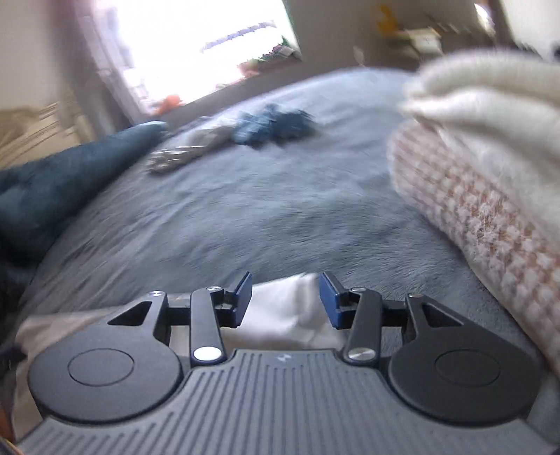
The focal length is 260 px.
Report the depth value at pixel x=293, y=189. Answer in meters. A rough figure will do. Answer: Looks like 0.38 meters.
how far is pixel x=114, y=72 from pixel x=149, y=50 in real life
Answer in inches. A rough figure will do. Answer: Approximately 22 inches.
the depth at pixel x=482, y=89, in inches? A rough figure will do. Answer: Its depth is about 4 inches.
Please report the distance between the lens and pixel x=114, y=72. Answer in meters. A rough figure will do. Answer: About 1.63 meters from the camera.
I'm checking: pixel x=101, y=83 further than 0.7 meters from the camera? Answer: Yes.
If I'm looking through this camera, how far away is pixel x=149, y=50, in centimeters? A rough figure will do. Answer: Estimated at 195 centimeters.
